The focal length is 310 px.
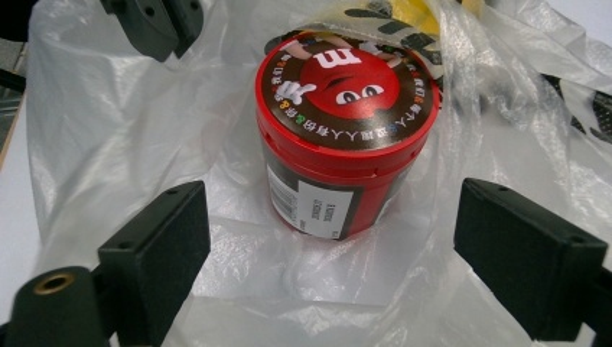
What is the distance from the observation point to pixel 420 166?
0.582 ft

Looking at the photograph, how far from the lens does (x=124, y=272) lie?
6.1cm

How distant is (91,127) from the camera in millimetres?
187

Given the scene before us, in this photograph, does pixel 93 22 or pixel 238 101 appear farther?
pixel 93 22

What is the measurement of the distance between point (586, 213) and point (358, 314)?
0.136m

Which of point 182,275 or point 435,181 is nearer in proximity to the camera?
point 182,275

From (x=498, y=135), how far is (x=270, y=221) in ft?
0.480

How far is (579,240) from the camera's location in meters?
0.062

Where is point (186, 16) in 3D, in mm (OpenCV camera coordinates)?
(-45, -61, 120)

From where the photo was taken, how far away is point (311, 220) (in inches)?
5.39

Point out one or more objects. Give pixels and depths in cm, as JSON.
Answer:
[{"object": "jar", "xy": [345, 136], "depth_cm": 9.9}]

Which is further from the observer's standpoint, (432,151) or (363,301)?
(432,151)

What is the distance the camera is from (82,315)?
50 millimetres

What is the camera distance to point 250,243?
0.499 ft

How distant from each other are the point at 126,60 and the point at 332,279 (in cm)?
20.3

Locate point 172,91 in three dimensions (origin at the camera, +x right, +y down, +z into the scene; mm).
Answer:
(-86, -54, 203)

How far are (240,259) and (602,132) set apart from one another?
9.11 inches

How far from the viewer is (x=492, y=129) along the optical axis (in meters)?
0.191
